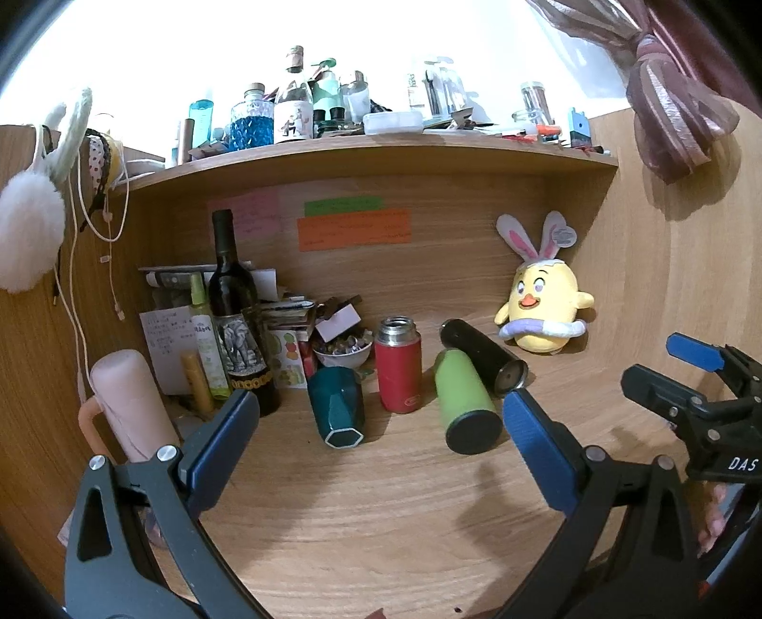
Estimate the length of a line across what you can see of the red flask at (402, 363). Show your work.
Real size ≈ 6.0 cm
Opposite edges: (376, 365), (421, 363)
Size in pixels = √((421 − 376)² + (365 − 363)²) = 45 px
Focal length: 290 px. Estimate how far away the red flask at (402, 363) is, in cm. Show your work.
Distance from the camera = focal length × real size / size in pixels = 290 × 6.0 / 45 = 38.7 cm
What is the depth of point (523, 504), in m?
0.215
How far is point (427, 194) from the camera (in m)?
0.523
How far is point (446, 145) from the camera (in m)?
0.295
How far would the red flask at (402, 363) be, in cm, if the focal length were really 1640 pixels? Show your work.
Distance from the camera = focal length × real size / size in pixels = 1640 × 6.0 / 45 = 218.7 cm
